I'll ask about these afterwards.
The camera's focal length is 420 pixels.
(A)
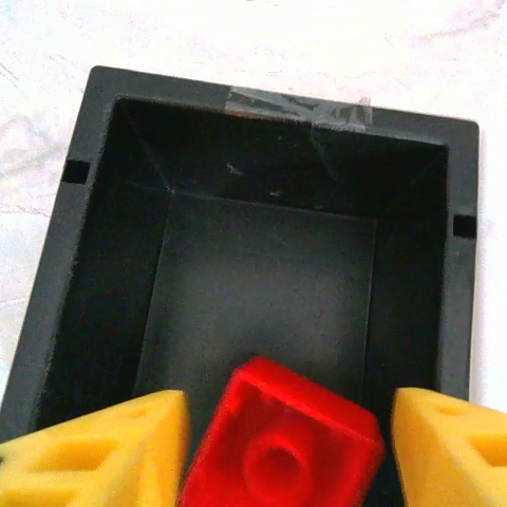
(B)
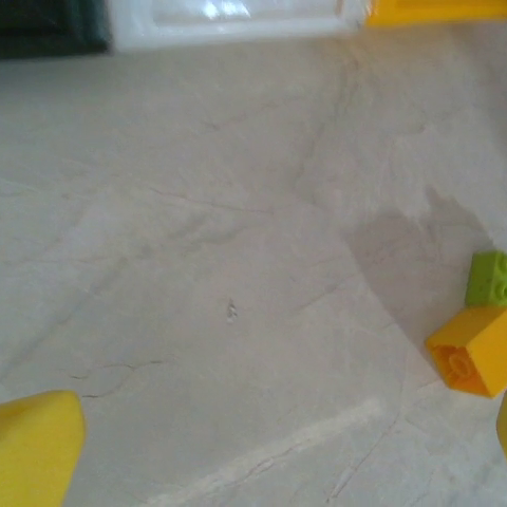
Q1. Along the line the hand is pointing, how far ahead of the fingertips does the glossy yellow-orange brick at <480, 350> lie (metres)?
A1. 0.10 metres or so.

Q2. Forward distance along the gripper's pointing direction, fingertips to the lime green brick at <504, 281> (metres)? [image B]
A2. Looks like 0.13 metres.

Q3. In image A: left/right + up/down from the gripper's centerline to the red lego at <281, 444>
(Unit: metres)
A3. Move 0.00 metres left and 0.03 metres down to align with the red lego at <281, 444>.

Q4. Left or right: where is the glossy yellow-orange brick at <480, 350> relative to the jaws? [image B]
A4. The answer is right.

